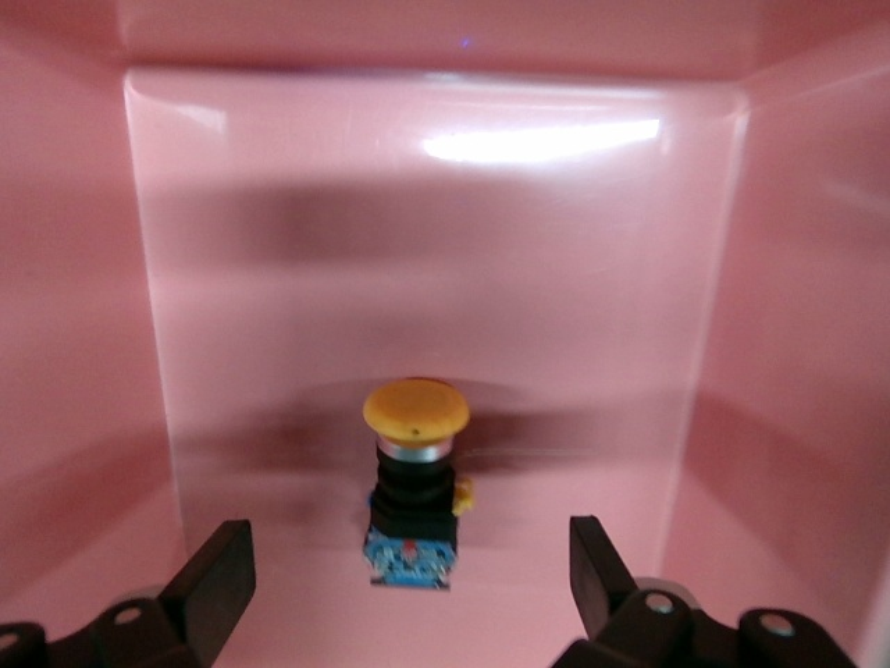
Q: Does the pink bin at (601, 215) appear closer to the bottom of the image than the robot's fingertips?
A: No
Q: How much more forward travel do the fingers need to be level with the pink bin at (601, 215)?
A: Around 4.5 centimeters
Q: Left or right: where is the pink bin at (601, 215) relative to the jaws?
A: Right
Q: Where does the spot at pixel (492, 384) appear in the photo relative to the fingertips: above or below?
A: Above
